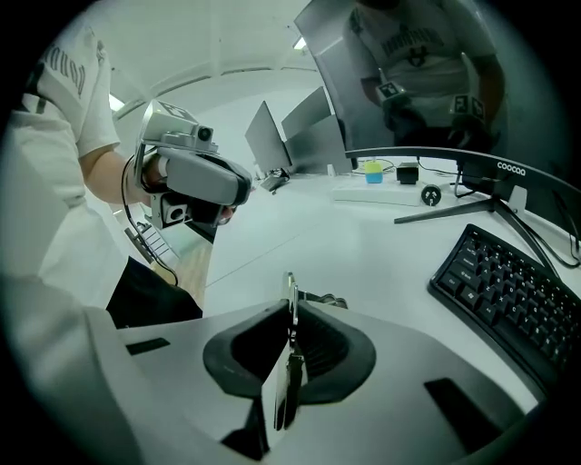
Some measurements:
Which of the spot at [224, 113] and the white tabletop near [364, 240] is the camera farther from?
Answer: spot at [224, 113]
